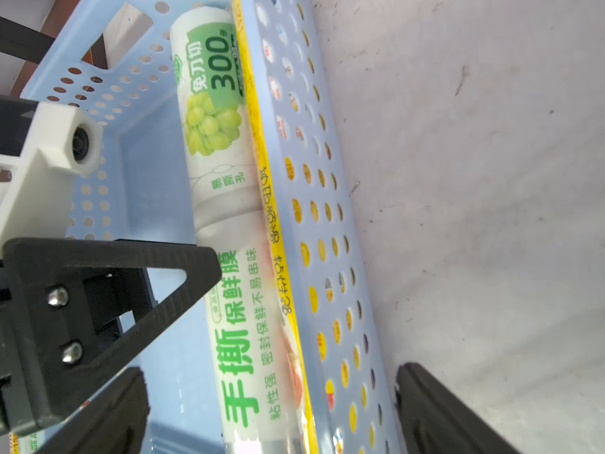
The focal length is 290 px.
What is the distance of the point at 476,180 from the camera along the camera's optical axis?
0.137m

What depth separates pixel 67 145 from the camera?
0.143 meters

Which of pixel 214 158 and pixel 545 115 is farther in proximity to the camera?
pixel 214 158

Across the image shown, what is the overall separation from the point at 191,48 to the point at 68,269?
0.129 meters

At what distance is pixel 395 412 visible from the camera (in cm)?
15.7

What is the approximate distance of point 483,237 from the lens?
0.137m

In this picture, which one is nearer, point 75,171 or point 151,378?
point 75,171

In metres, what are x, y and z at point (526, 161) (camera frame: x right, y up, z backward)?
(0.091, 0.026, -0.129)

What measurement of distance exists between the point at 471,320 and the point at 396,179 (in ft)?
0.227

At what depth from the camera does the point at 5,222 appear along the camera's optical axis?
12.7 centimetres

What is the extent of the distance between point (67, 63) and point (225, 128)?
0.139 meters

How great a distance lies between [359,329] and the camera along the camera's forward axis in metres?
0.144

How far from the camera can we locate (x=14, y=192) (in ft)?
0.426

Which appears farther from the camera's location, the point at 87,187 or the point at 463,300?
the point at 87,187

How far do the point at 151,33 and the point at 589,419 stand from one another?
0.926 ft

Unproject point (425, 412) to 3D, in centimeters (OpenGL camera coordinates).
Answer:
(3.3, -4.7, -8.4)

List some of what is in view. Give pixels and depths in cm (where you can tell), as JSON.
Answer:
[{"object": "yellow plastic wrap roll", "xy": [264, 179]}, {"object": "white-green grape-print roll", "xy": [215, 113], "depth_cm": 15.5}]

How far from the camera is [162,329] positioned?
12.5 cm
